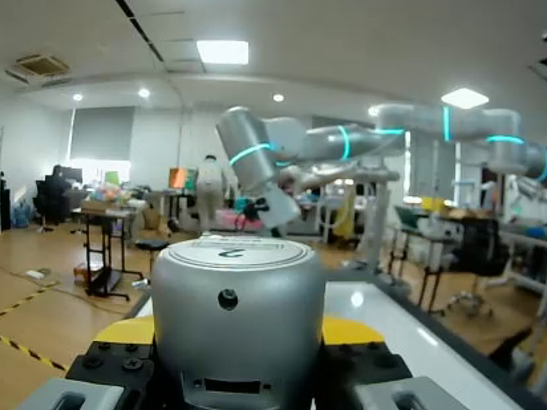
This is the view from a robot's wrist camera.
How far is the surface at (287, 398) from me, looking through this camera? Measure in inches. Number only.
2.8
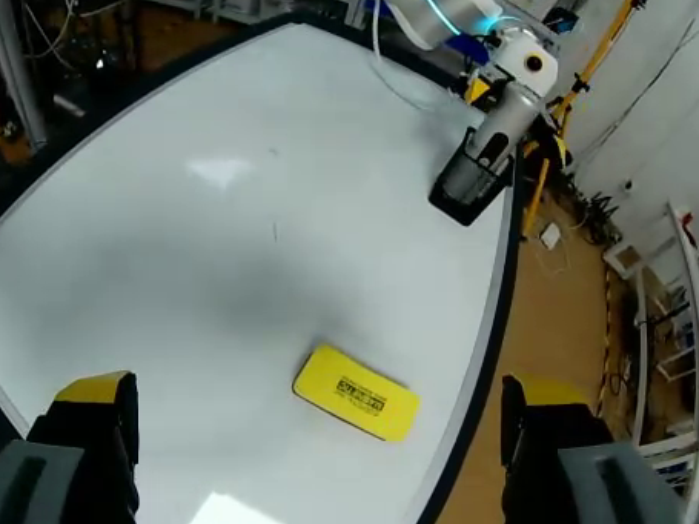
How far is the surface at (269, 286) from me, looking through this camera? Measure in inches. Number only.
12.2
